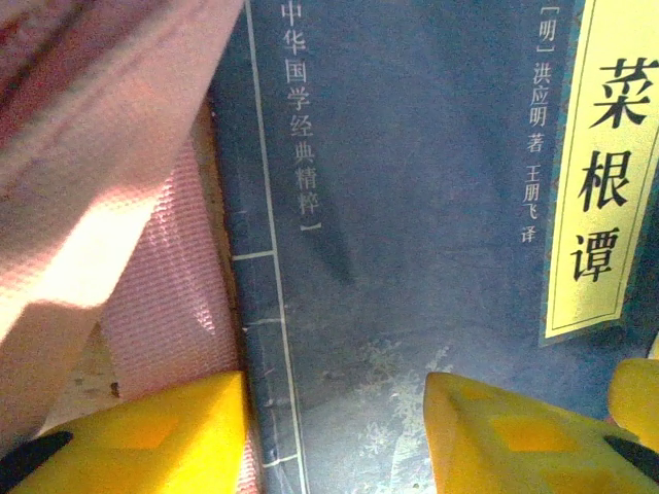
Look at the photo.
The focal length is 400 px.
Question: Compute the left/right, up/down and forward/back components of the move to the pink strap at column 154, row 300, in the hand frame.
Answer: That's 3.6 cm to the left, 2.7 cm up and 0.2 cm back.

